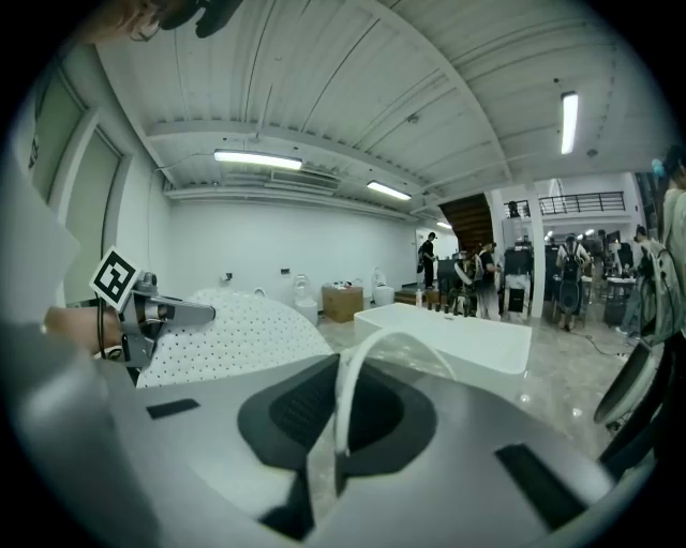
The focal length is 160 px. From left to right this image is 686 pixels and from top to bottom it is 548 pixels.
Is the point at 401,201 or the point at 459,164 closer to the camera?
the point at 459,164

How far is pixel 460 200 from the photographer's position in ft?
12.17

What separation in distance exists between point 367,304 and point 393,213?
2.67m

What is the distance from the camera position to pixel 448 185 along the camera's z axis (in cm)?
322.7

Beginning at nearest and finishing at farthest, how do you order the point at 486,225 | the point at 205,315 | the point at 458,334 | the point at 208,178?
the point at 205,315, the point at 458,334, the point at 208,178, the point at 486,225

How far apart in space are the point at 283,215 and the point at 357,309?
2.57m

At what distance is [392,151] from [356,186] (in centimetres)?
131.9

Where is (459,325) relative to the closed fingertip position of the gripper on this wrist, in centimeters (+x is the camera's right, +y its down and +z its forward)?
(98.1, 38.3, 108.1)

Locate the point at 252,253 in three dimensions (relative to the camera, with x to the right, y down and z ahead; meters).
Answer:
(-1.889, -0.447, 3.004)

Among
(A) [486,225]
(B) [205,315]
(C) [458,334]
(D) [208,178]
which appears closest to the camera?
(B) [205,315]

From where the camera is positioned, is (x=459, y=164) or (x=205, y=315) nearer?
(x=205, y=315)

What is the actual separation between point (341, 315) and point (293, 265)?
1.48 meters

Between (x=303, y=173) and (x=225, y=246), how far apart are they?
6.726ft

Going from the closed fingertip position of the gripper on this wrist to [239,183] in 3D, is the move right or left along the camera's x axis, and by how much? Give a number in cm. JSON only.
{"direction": "left", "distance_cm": 191.9}

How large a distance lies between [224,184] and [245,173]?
1.440 feet

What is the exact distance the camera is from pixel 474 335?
3.237 feet

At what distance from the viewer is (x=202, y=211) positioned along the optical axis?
2.46 meters

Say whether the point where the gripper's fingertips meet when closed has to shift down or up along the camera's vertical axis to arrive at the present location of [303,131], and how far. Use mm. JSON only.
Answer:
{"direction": "up", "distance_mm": 1958}

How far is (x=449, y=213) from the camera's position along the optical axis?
4.22m

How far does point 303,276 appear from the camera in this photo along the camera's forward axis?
3289mm

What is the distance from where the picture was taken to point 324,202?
3288mm

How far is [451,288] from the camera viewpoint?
11.682 ft

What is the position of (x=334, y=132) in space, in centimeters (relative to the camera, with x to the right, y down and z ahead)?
(-14.5, -195.1, 177.8)

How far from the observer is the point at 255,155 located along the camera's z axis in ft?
5.41

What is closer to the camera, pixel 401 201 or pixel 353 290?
pixel 353 290

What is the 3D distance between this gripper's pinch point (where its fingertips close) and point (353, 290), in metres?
3.12

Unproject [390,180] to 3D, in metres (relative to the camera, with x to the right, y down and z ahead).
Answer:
(0.975, -2.055, 3.143)
